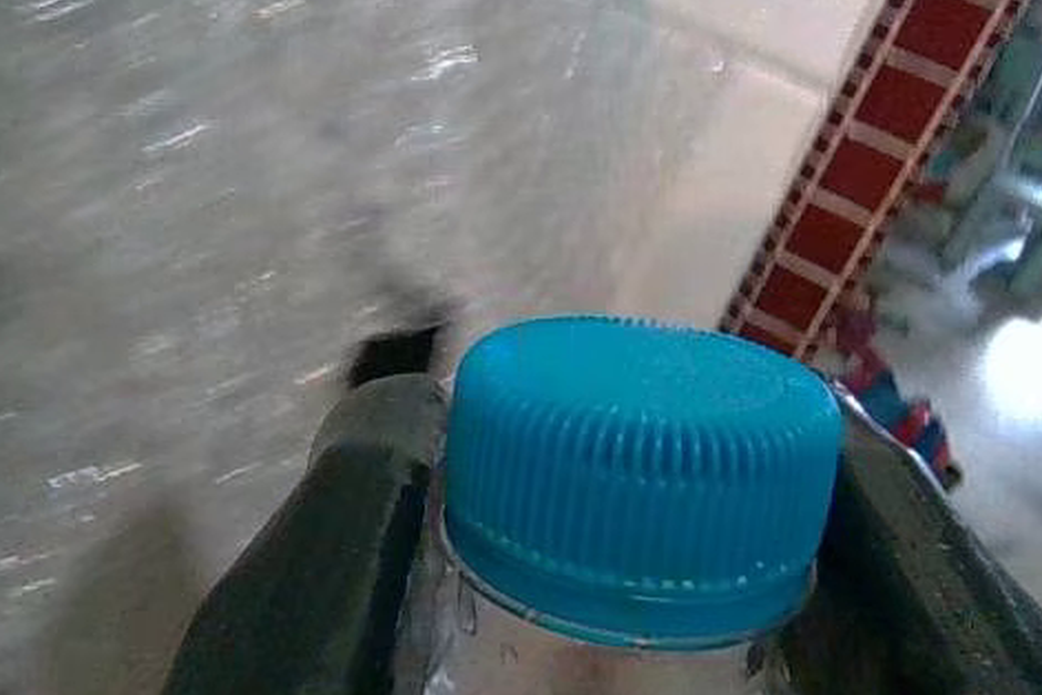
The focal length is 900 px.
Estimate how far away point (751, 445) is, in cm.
6.0
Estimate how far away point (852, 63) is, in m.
0.511
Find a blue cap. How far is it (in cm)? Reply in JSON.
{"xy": [638, 474], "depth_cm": 5.9}
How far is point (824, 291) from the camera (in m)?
0.573
